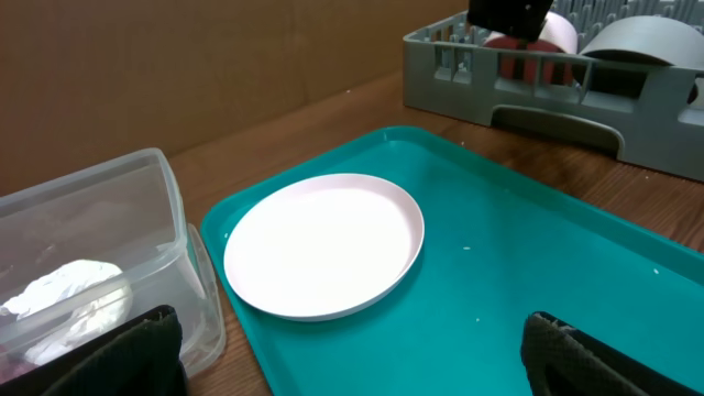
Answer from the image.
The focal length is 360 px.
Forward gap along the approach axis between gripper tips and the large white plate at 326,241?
Roughly 22 centimetres ahead of the tips.
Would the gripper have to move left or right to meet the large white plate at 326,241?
Left, judging by the image.
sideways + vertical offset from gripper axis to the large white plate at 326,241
It's 3 centimetres to the left and 12 centimetres down in the gripper's frame.
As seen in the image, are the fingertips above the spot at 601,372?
Yes.
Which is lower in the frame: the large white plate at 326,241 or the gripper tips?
In the frame, the gripper tips appear lower than the large white plate at 326,241.
